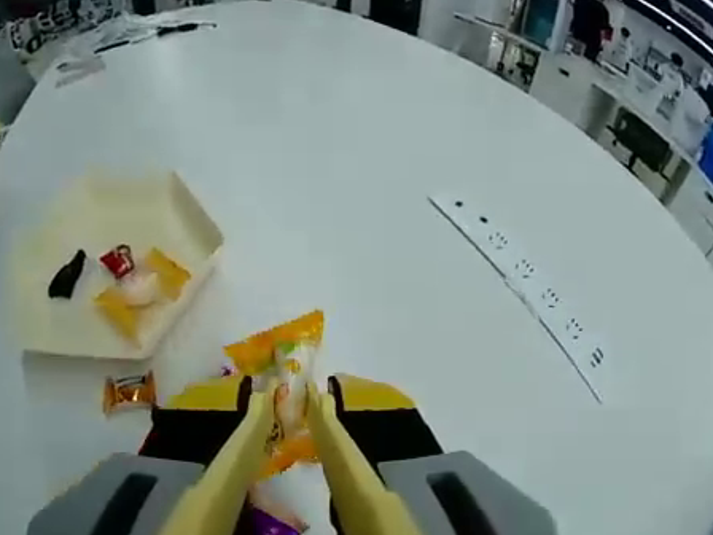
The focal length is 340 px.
Between point 153,8 and the white table at 425,132, which is at greater depth?
Options: the white table at 425,132 | point 153,8
point 153,8
Measure the straight-line distance from point 417,230 to the white table at 425,132.
Options: 47 centimeters | 22 centimeters | 32 centimeters
22 centimeters
If I'm looking through this camera, how far away is point 177,370?
Options: 100 centimeters | 46 centimeters | 21 centimeters
21 centimeters
